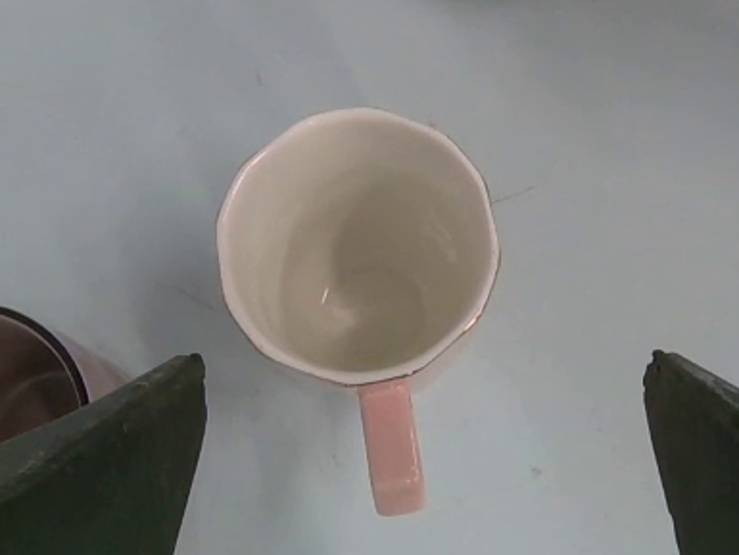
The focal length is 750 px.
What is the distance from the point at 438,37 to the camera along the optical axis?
36.5 cm

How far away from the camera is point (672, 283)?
32.5 cm

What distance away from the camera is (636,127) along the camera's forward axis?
1.139ft

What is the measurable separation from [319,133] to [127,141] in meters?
0.159

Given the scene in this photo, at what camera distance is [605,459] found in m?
0.306

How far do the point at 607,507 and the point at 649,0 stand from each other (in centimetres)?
24.7

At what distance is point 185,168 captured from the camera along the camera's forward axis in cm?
35.1

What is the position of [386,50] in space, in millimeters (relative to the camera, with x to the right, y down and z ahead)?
(9, -109, 364)

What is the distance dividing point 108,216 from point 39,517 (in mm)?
272

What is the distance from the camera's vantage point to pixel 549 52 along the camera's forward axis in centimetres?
36.0

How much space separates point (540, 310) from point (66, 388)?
0.200 m

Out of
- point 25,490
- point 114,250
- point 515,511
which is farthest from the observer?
point 114,250

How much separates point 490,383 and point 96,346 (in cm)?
16.8

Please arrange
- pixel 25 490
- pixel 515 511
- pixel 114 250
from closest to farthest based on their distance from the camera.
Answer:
pixel 25 490
pixel 515 511
pixel 114 250

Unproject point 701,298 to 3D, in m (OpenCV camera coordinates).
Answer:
(0.148, 0.009, 0.323)

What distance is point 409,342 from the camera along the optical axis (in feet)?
1.023

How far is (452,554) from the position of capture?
29.9 cm

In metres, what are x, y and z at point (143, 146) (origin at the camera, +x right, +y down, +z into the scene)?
(-0.103, -0.060, 0.355)

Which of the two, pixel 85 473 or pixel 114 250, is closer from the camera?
pixel 85 473

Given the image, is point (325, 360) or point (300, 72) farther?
point (300, 72)

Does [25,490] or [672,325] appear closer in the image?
[25,490]

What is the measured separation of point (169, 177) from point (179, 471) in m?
0.234

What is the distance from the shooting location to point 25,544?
88mm
